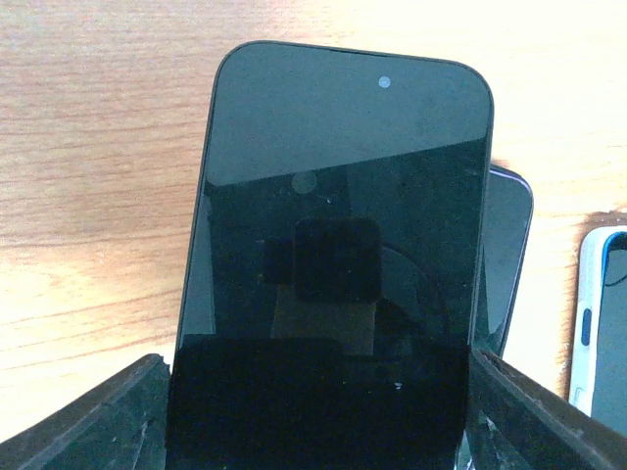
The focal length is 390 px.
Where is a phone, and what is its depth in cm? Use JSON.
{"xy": [345, 168], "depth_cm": 9.2}
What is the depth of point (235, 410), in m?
0.087
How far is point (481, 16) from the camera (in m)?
0.182
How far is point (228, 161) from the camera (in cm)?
9.2
